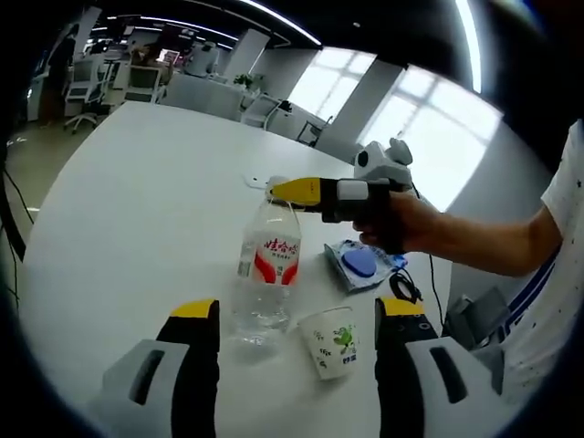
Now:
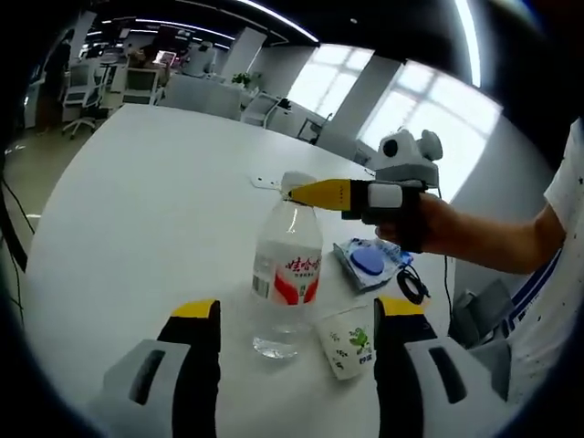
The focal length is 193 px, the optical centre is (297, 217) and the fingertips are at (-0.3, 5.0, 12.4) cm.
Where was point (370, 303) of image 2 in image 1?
[359, 303]
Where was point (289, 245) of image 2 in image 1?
[271, 232]
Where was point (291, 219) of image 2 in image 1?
[275, 215]
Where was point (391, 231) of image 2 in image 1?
[370, 232]
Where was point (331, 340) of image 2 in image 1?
[315, 339]
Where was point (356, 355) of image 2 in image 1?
[339, 354]
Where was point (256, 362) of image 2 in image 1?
[241, 358]
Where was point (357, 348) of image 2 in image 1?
[341, 347]
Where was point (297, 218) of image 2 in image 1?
[281, 214]
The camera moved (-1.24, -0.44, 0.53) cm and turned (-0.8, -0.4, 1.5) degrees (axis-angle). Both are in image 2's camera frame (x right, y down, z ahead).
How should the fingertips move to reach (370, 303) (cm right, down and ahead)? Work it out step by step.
Same point in image 1: (359, 303)
Lens distortion: too large to triangulate
Estimated depth ≈ 30.7 cm
Right of the camera ≈ 13.2 cm
Down from the camera ≈ 15.7 cm
From the fingertips = (right, down, depth) - fingertips = (13.2, 15.7, 30.7) - (-0.3, 5.0, 12.4) = (13.5, 10.7, 18.3) cm
Would closing now pinch that exact spot? no
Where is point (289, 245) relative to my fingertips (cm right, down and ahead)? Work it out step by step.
Same point in image 1: (271, 232)
Lens distortion: small
Corrected for the turn = (271, 232) rotated by (0.8, 0.4, -1.5) degrees = (273, 230)
Disparity in x = 273 - 289 = -16 px
Pixels from centre = 273 - 297 = -24 px
Depth = (focal length * move right - pixels from centre * move ahead) / disparity = (193 * (-1.24) - (-24) * 0.53) / (-16) = (-239.32 - (-12.72)) / (-16) = -226.6 / (-16) = 14.2 cm
Right of the camera = (x - centre x) * depth / focal length = (289 - 297) * 14.2 / 193 = -0.6 cm
Down from the camera = (y - centre y) * depth / focal length = (245 - 217) * 14.2 / 193 = 2.1 cm
From the fingertips = (right, down, depth) - fingertips = (-0.6, 2.1, 14.2) - (-0.3, 5.0, 12.4) = (-0.3, -2.9, 1.8) cm
Would closing now pinch that exact spot? no
